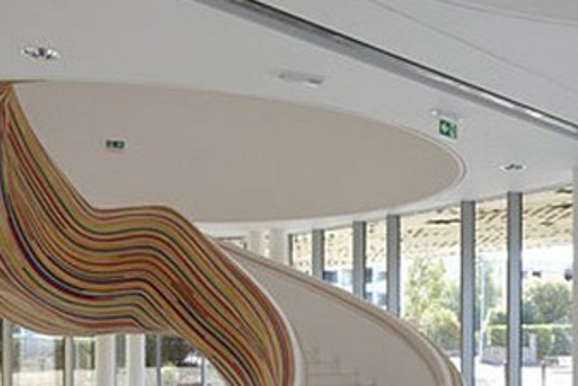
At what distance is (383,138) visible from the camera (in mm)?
12603

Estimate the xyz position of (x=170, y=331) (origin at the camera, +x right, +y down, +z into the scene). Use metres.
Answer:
(-1.46, 1.72, 13.65)

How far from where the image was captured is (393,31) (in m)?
6.91

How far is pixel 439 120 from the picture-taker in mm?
9440

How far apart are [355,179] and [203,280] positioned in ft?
9.44

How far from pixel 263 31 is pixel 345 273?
37.3ft

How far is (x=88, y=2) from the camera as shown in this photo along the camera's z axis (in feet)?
20.8

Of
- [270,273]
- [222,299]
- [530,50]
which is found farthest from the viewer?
[270,273]

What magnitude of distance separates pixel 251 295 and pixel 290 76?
5062 mm

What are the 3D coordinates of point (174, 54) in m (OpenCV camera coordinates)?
(-0.77, -0.94, 7.41)

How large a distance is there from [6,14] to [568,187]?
895cm

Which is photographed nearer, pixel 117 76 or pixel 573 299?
pixel 117 76

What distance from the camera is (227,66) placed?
304 inches

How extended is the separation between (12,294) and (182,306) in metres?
1.94

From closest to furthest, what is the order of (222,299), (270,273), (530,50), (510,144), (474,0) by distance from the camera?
(474,0)
(530,50)
(510,144)
(222,299)
(270,273)

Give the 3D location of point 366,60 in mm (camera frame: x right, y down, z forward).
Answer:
(538, -920, 7558)

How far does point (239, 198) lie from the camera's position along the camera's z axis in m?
16.4

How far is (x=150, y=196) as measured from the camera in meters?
16.6

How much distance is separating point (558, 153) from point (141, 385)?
9.38m

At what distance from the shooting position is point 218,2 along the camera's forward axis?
6.32m

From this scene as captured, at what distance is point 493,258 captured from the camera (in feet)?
49.5

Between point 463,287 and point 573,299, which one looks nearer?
point 573,299

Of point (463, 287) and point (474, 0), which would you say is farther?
point (463, 287)
